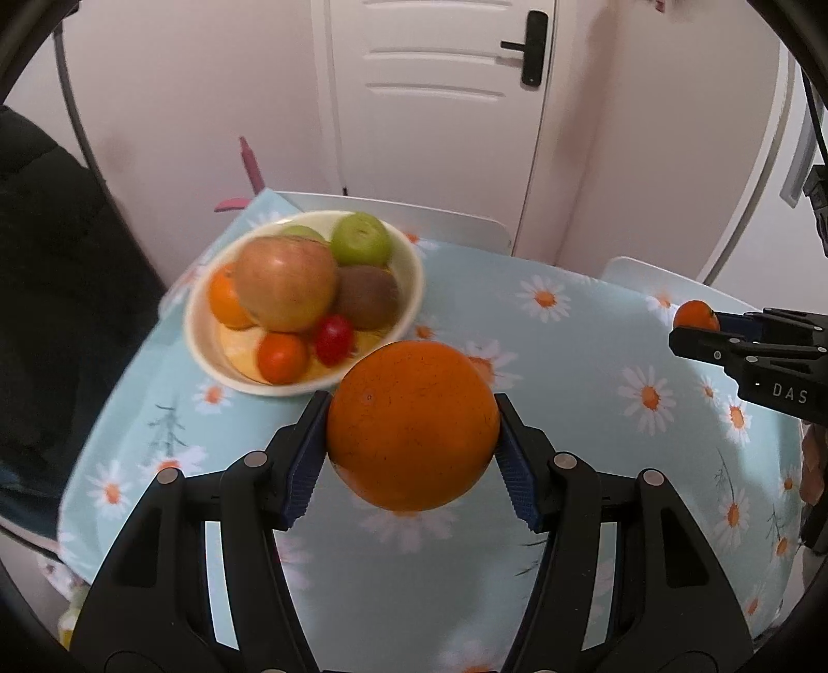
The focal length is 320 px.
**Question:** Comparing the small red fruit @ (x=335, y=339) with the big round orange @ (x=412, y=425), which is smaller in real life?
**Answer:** The small red fruit.

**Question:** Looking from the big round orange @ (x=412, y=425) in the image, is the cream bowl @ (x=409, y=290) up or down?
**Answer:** Up.

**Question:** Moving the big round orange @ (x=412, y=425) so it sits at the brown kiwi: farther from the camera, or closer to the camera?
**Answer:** Farther.

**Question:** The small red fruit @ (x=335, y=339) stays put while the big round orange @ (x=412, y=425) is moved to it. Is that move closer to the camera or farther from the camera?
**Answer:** Farther.

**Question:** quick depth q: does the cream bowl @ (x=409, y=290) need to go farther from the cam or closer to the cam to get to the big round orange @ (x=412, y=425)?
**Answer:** Closer.

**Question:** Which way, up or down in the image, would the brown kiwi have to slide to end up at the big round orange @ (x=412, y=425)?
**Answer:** Down.

